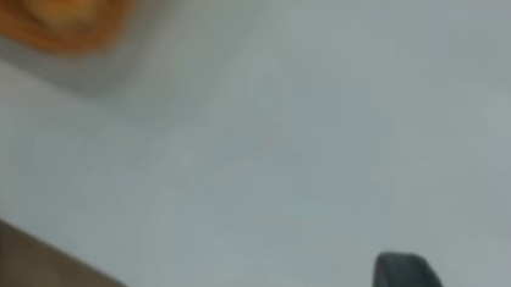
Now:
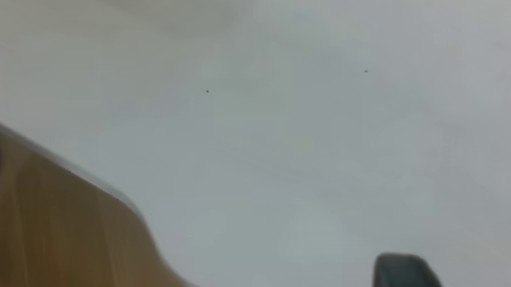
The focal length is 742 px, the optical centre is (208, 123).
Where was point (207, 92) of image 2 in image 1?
[181, 182]
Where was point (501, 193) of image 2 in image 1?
[430, 256]
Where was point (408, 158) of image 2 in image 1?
[353, 230]
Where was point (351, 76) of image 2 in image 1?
[303, 157]
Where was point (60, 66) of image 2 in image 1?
[53, 168]
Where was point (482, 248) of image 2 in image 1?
out of view
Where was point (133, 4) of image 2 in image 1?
[111, 102]
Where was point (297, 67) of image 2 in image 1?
[257, 152]
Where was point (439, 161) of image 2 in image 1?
[379, 231]
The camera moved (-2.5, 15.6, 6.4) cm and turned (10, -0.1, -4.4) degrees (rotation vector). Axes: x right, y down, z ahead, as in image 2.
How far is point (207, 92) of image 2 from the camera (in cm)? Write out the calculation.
Same point in image 1: (181, 182)
Lens distortion: small
Corrected for the turn = (181, 182) rotated by (-10, 0.1, 4.4) degrees = (172, 313)
Shift in y = 313 - 92 = 221 px
Pixels from centre = 313 - 123 = 190 px
Depth = (focal length * move down - pixels from centre * move ahead) / shift = (742 * 15.6 - 190 * 6.4) / 221 = (11575.2 - 1216) / 221 = 10359.2 / 221 = 46.9 cm
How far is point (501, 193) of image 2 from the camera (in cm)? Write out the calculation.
Same point in image 1: (430, 256)
Lens distortion: small
Corrected for the turn = (430, 256) rotated by (-10, 0.1, 4.4) degrees = (426, 413)
Shift in y = 413 - 193 = 220 px
Pixels from centre = 413 - 123 = 290 px
Depth = (focal length * move down - pixels from centre * move ahead) / shift = (742 * 15.6 - 290 * 6.4) / 220 = (11575.2 - 1856) / 220 = 9719.2 / 220 = 44.2 cm
